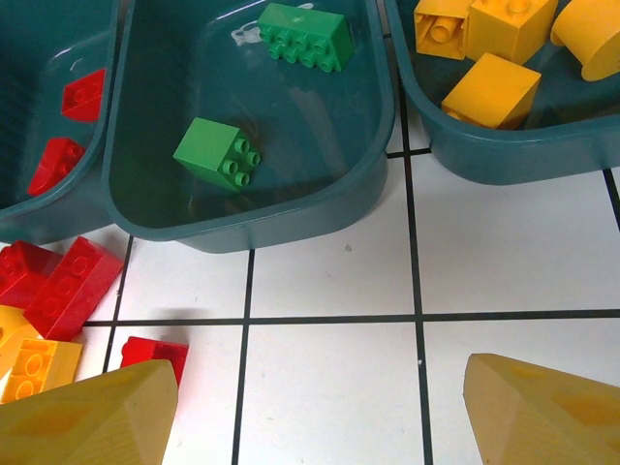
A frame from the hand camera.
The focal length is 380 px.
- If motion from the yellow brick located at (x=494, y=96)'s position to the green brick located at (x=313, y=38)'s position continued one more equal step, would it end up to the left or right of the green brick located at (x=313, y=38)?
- Left.
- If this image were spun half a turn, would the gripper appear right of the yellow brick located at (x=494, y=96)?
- Yes.
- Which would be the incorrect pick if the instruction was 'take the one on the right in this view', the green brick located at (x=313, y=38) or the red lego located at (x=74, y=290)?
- The red lego.
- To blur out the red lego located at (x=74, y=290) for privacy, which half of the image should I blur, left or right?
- Left.
